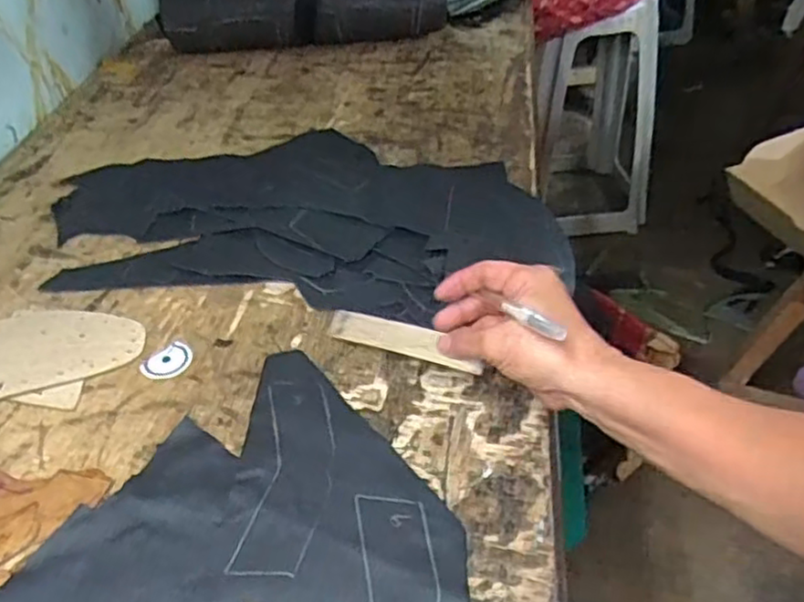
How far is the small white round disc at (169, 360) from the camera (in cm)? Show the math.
Edges: (144, 376), (190, 348)
Actual size ≈ 4.2 cm
Size in the image = √((190 - 144)² + (376 - 348)²) = 54 px
Focal length ≈ 690 px
Depth = focal length × actual size / size in the image = 690 × 4.2 / 54 = 53.7 cm
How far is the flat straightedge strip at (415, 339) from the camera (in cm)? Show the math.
Edges: (329, 323), (480, 363)
Actual size ≈ 11.2 cm
Size in the image = √((480 - 329)² + (363 - 323)²) = 156 px
Depth = focal length × actual size / size in the image = 690 × 11.2 / 156 = 49.5 cm
